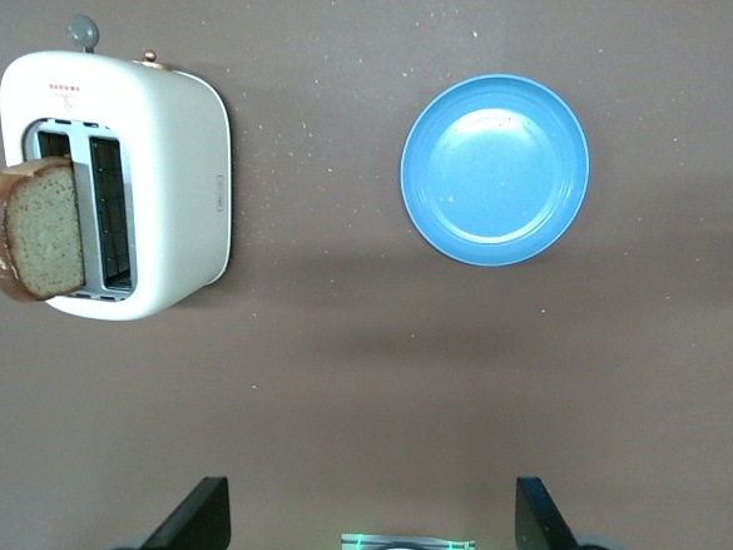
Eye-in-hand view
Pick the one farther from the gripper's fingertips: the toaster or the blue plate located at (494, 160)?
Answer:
blue plate
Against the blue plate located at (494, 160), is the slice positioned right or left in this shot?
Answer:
left
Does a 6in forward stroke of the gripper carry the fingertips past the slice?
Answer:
no
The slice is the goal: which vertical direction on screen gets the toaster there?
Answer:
down
